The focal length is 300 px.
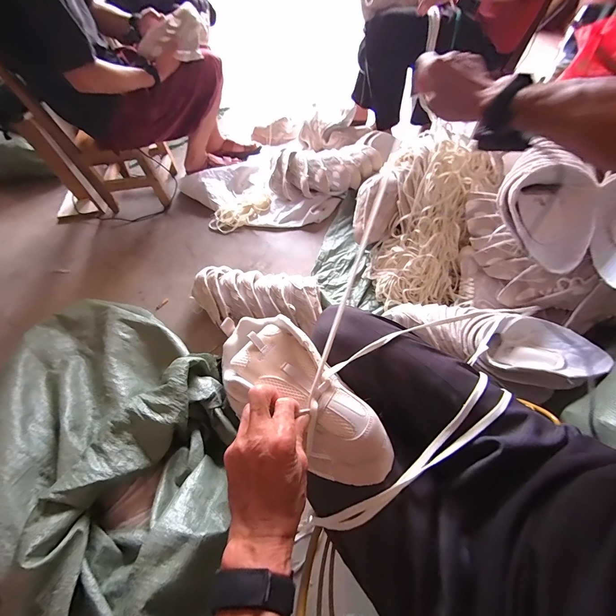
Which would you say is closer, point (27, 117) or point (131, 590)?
point (131, 590)

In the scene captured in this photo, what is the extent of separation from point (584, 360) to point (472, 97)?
56.9 cm

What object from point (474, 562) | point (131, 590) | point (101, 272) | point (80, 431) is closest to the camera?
point (474, 562)

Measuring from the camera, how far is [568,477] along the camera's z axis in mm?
323

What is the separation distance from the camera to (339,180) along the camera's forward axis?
48.35 inches

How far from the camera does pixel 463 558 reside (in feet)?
1.04

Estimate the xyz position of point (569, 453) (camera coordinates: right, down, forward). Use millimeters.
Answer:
(302, 168, 351)

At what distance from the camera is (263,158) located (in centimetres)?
136.5

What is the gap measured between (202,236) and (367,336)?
3.233ft

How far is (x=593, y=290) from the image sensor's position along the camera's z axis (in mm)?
655

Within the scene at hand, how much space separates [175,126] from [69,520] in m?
1.28

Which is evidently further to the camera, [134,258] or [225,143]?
[225,143]

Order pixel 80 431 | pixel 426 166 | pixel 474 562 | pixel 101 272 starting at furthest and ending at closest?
pixel 101 272
pixel 426 166
pixel 80 431
pixel 474 562

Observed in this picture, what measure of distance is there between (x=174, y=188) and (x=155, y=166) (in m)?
0.12

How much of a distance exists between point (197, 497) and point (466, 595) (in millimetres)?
482

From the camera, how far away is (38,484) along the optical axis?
60.9 centimetres

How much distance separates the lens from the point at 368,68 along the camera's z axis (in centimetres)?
129.0

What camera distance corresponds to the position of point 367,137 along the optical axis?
1.30 meters

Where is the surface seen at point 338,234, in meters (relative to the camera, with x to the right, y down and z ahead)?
(0.118, -0.286, 1.183)

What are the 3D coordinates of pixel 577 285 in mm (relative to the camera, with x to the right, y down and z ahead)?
(595, -50, 671)

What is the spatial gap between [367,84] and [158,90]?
0.89 meters

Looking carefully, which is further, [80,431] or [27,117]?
[27,117]

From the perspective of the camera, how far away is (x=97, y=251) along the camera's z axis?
1.22 meters
